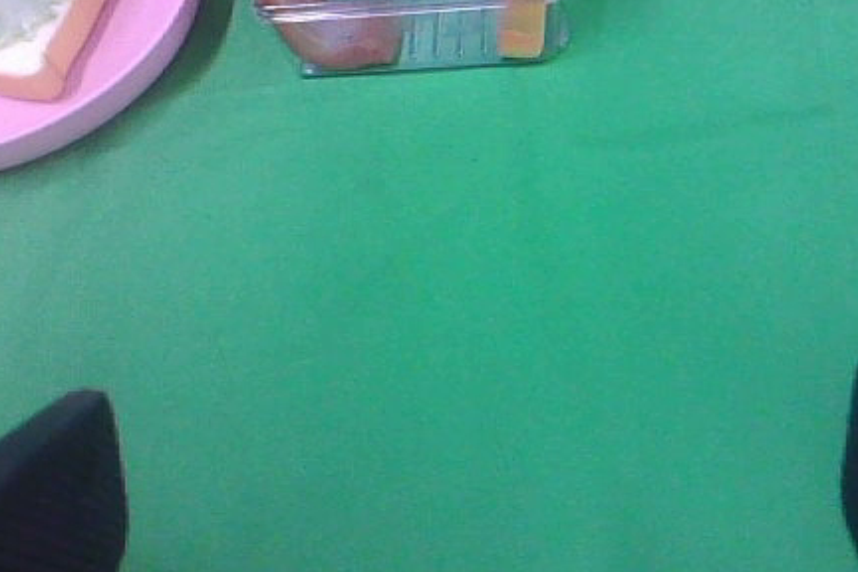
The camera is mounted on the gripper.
Question: Hey, can you tell whether the bread slice near (24, 68) is left or right of the gripper in this picture?
Answer: left

Question: With a forward move of 80 cm, do the fingertips end up beyond where they'd be level with the bread slice near (24, 68)?
Answer: Yes

